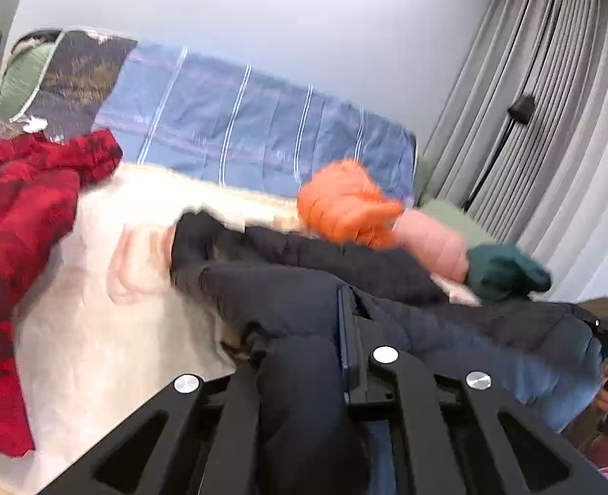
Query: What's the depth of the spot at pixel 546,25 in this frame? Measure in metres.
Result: The depth is 0.934 metres.
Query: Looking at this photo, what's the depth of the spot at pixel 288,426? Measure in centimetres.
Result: About 7.1 centimetres.
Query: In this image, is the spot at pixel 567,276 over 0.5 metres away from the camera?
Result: Yes.
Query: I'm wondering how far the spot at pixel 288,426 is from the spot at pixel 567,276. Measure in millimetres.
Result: I'd say 1548 millimetres.
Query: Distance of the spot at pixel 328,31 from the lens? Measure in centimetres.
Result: Its depth is about 124.7 centimetres.
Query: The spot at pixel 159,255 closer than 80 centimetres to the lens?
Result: Yes.
